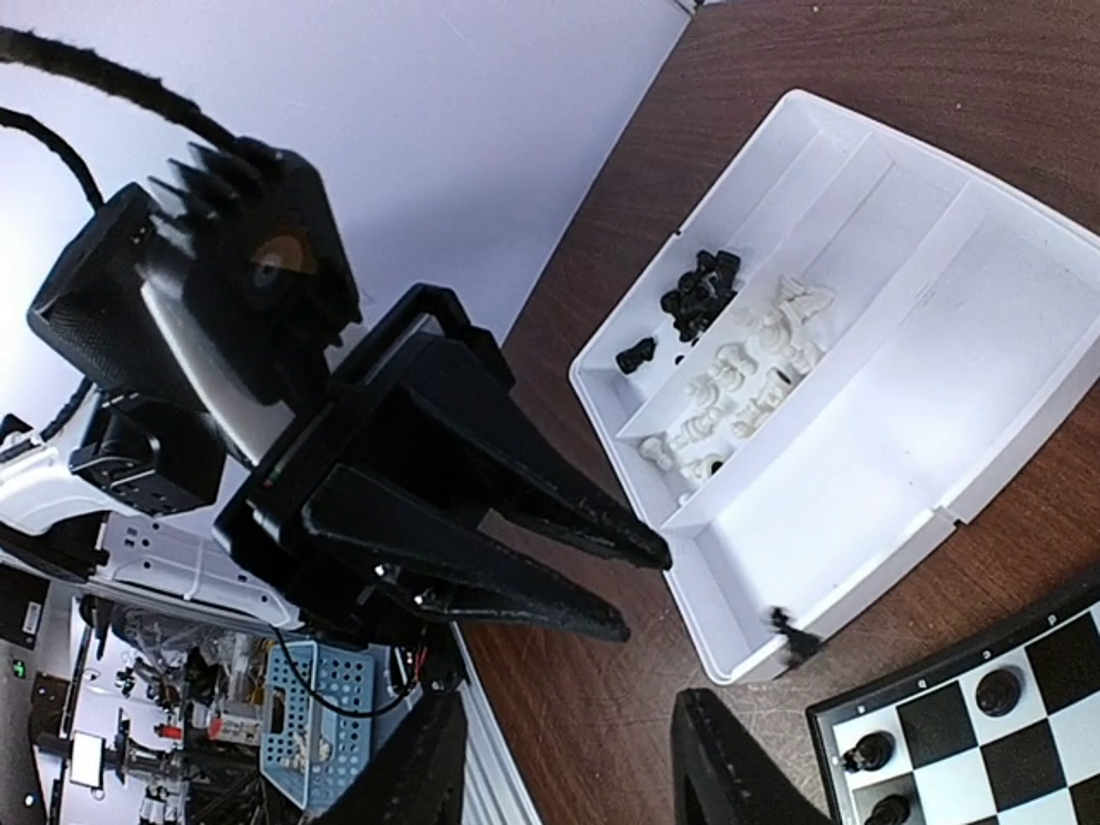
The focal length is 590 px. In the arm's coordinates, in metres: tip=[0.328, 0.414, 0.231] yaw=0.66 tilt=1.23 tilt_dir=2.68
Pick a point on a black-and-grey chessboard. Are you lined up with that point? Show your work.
Black-and-grey chessboard: pixel (1014, 760)
Spot straight below the gripper: (928, 693)
Offset right in the image ≈ 0.034 m
Offset up in the image ≈ -0.039 m
Image right, in the arm's axes = (cos(yaw), sin(yaw)) = (cos(0.66), sin(0.66)) = (0.790, 0.613)
Image up, in the arm's axes = (-sin(yaw), cos(yaw)) = (-0.613, 0.790)
Move = offset right · image right + offset up · image up = 0.034 · (0.790, 0.613) + (-0.039) · (-0.613, 0.790) = (0.051, -0.010) m
Target = tip + move = (0.328, 0.414) + (0.051, -0.010) = (0.379, 0.404) m
Distance to move = √(0.051² + (-0.010)²) = 0.052 m
Lined up (within 0.02 m)? 0.052 ≥ 0.02, so no
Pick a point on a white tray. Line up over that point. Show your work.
White tray: pixel (956, 336)
Spot straight below the gripper: (928, 693)
Offset right in the image ≈ 0.065 m
Offset up in the image ≈ 0.160 m
Image right, in the arm's axes = (cos(yaw), sin(yaw)) = (cos(0.66), sin(0.66)) = (0.790, 0.613)
Image up, in the arm's axes = (-sin(yaw), cos(yaw)) = (-0.613, 0.790)
Move = offset right · image right + offset up · image up = 0.065 · (0.790, 0.613) + 0.160 · (-0.613, 0.790) = (-0.047, 0.166) m
Target = tip + move = (0.328, 0.414) + (-0.047, 0.166) = (0.281, 0.580) m
Distance to move = √((-0.047)² + 0.166²) = 0.173 m
Lined up to begin with (within 0.02 m)? 0.173 ≥ 0.02, so no
